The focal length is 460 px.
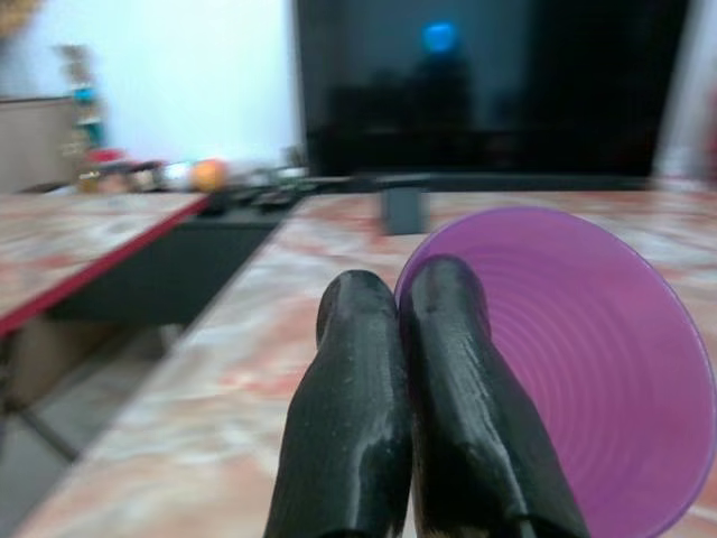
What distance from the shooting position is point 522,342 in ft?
0.44

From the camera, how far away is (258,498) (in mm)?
262

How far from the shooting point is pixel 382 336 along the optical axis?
73 mm

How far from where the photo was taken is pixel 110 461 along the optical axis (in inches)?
11.66

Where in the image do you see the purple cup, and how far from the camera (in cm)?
[583, 371], 12.7 cm

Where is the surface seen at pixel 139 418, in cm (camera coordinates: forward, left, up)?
(33.3, 16.1, -11.3)

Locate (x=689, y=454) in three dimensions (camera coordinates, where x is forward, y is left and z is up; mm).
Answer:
(96, -70, -40)

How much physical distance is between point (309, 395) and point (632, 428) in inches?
3.52

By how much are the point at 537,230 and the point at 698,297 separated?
427 millimetres

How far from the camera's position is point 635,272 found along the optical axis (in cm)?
11.9

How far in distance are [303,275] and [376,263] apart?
9.1 cm

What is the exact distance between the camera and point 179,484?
274 millimetres

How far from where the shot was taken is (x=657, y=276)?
11.8cm

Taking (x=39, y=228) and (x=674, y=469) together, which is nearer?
(x=674, y=469)

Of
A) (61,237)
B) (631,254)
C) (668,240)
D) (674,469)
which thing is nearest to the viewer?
(674,469)

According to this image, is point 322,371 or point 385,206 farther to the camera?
point 385,206

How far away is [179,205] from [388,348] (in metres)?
0.91

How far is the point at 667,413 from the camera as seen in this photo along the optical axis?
10.6 centimetres
